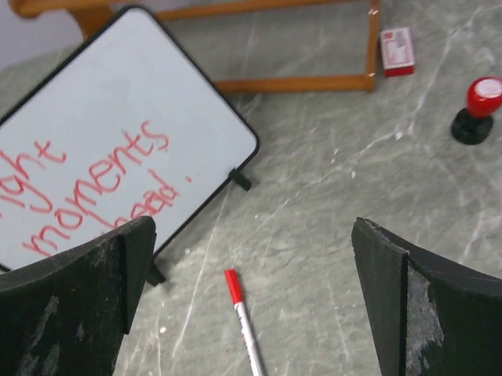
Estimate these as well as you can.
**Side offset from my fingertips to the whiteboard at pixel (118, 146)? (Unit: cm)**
left 15.4

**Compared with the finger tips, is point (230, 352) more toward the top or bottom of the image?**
Bottom.

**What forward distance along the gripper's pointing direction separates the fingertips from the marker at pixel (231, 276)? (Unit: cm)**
9.1

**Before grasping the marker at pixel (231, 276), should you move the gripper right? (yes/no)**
No.

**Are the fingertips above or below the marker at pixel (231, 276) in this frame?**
Above.

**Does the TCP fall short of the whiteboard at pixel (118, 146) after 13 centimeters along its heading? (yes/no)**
Yes.

